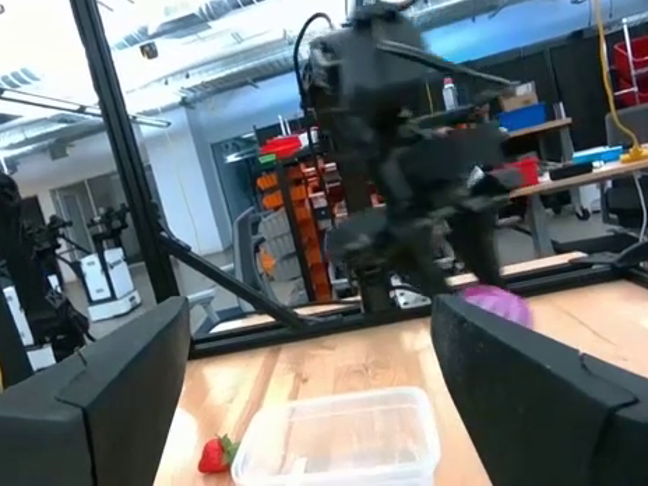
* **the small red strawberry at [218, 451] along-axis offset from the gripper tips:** 26.4 cm
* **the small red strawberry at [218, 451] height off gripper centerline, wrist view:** down: 31.9 cm
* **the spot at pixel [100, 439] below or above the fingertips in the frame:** below
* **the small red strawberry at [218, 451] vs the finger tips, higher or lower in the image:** lower
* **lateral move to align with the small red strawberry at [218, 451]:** left: 6.0 cm
